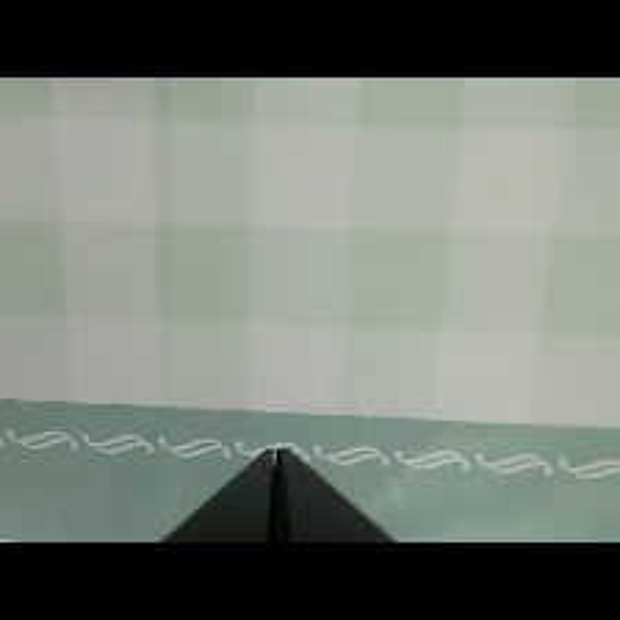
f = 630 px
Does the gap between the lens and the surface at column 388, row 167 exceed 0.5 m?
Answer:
no
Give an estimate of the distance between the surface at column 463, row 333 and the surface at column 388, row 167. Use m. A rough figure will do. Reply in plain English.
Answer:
Measured in 3D, the distance from the surface at column 463, row 333 to the surface at column 388, row 167 is 0.08 m.
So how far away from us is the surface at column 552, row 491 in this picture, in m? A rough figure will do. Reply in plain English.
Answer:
The surface at column 552, row 491 has a depth from the camera of 0.30 m.
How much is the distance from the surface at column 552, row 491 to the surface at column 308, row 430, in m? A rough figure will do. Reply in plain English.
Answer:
Going straight from the surface at column 552, row 491 to the surface at column 308, row 430 covers 0.12 m.
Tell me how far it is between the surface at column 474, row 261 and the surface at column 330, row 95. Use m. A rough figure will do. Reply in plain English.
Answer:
Measured in 3D, the distance from the surface at column 474, row 261 to the surface at column 330, row 95 is 0.09 m.
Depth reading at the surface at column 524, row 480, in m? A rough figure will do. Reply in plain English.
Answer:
Measured from the camera, the surface at column 524, row 480 is 0.30 m away.
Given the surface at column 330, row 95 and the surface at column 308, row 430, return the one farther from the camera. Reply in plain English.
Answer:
Of the surface at column 330, row 95 and the surface at column 308, row 430, the one with the larger depth is the surface at column 308, row 430.
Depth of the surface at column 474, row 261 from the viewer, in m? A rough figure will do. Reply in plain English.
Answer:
From the viewpoint of this photo, the surface at column 474, row 261 is 0.27 m away.
